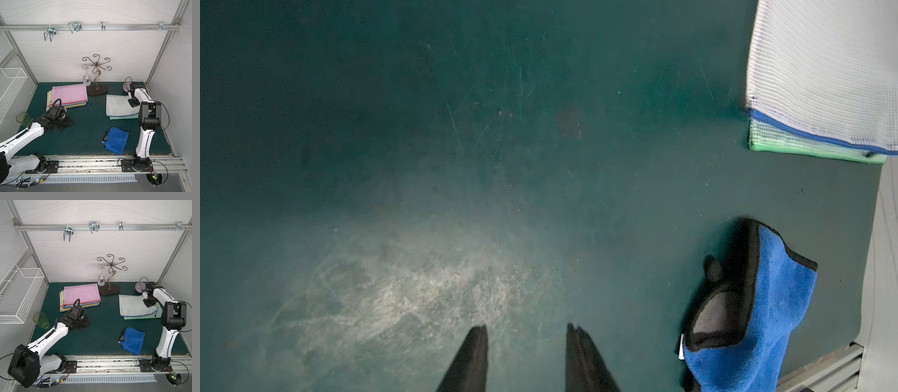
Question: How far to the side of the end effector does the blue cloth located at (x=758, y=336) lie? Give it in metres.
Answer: 0.198 m right.

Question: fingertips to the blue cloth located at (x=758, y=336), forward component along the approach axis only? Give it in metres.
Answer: 0.123 m.

